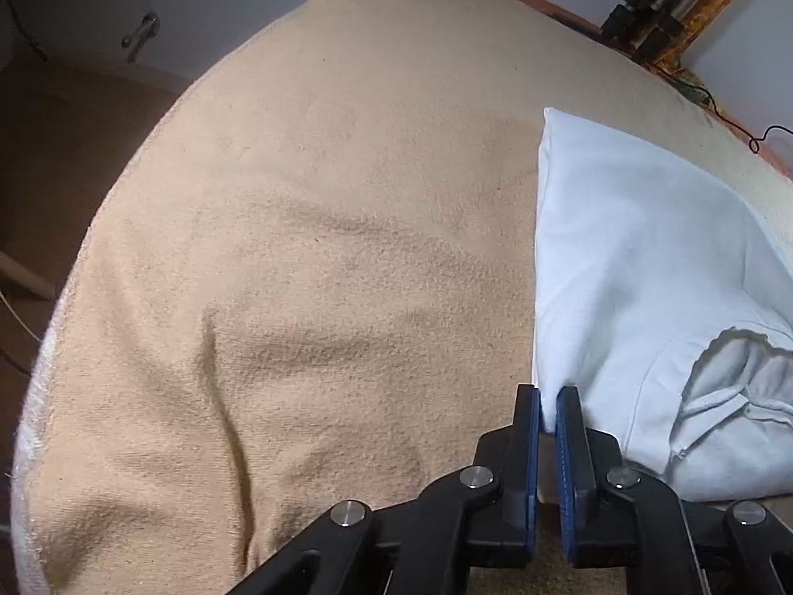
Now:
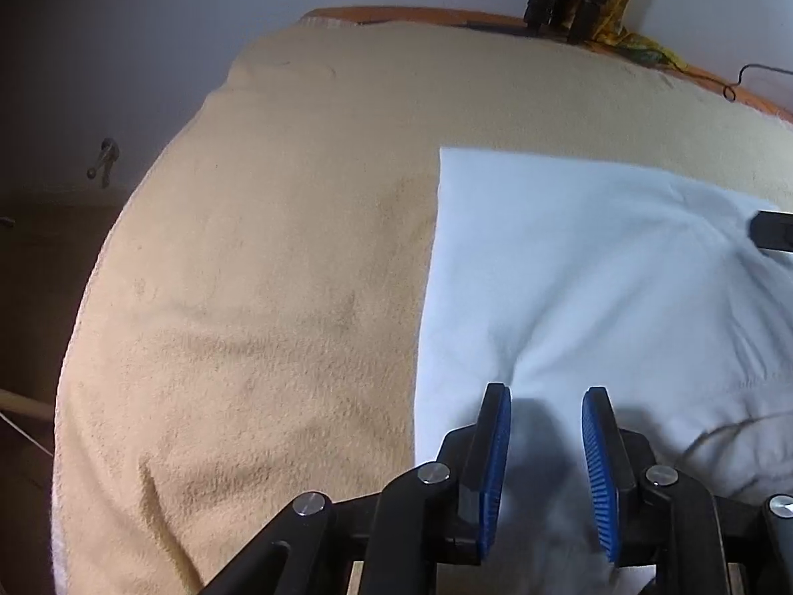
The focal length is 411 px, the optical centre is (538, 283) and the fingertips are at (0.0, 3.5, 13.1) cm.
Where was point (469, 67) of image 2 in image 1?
[558, 53]
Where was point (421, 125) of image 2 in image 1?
[519, 86]
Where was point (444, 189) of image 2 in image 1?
[555, 144]
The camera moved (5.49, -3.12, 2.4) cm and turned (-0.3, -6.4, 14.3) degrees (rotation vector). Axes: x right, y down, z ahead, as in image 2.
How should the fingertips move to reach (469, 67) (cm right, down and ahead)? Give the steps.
In image 1: (558, 53)
Lens distortion: noticeable, but triangulation still works here
With the camera's turn undone = (558, 53) rotated by (0.3, 6.4, -14.3) degrees = (546, 46)
Shift in x = 546 - 469 = 77 px
Pixels from centre = 546 - 538 = 8 px
Depth = (focal length * move right - pixels from centre * move ahead) / shift = (411 * 5.49 - 8 * 2.4) / 77 = (2256.39 - 19.2) / 77 = 2237.19 / 77 = 29.1 cm
Right of the camera ~ -5.5 cm
Down from the camera ~ -17.1 cm
Offset = (right, down, depth) - fingertips = (-5.5, -17.1, 29.1) - (0.0, 3.5, 13.1) = (-5.5, -20.6, 16.0) cm
Between the fingers? no
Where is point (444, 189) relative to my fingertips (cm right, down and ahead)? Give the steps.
In image 1: (555, 144)
Lens distortion: small
With the camera's turn undone = (555, 144) rotated by (0.3, 6.4, -14.3) degrees = (565, 135)
Shift in x = 565 - 444 = 121 px
Pixels from centre = 565 - 538 = 27 px
Depth = (focal length * move right - pixels from centre * move ahead) / shift = (411 * 5.49 - 27 * 2.4) / 121 = (2256.39 - 64.8) / 121 = 2191.59 / 121 = 18.1 cm
Right of the camera ~ -4.3 cm
Down from the camera ~ -4.3 cm
Offset = (right, down, depth) - fingertips = (-4.3, -4.3, 18.1) - (0.0, 3.5, 13.1) = (-4.3, -7.8, 5.0) cm
Between the fingers? no
